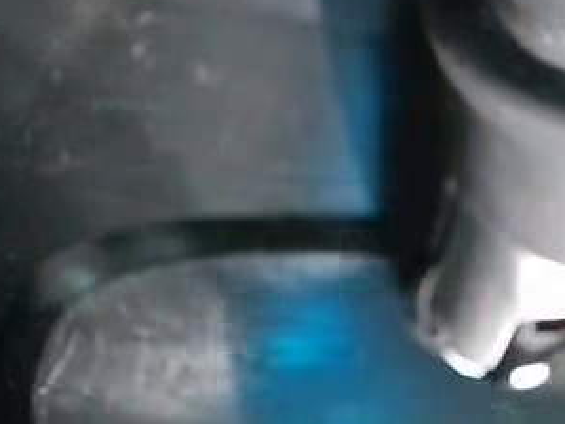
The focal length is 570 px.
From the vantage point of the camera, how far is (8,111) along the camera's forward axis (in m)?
0.11

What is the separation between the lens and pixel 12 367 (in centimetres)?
14.0

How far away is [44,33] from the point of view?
0.11 meters

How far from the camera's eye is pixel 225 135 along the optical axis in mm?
122

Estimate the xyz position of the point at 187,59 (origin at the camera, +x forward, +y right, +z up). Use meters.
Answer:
(0.110, -0.018, 0.029)

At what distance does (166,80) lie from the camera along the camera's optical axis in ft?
0.37

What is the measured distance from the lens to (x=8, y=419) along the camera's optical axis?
15.5 cm

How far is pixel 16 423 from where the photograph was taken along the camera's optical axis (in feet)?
0.51

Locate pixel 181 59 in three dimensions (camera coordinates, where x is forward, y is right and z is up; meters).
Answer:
(0.110, -0.019, 0.029)

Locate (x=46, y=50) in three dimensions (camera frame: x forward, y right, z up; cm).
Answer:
(11.0, -4.2, 3.0)

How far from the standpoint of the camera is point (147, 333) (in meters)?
0.14

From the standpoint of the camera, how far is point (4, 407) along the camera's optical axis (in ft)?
0.50
